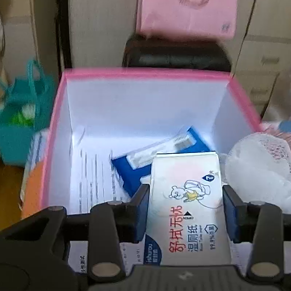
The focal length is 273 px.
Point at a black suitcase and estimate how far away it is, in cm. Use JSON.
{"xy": [177, 52], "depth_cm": 84.9}
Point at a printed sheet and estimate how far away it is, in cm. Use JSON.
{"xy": [93, 180], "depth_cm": 31.3}
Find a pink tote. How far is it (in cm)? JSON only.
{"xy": [188, 1], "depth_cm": 79.7}
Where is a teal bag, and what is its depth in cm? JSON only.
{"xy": [17, 118], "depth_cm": 83.6}
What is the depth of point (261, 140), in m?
0.15
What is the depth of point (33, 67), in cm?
83.2
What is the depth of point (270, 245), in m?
0.07
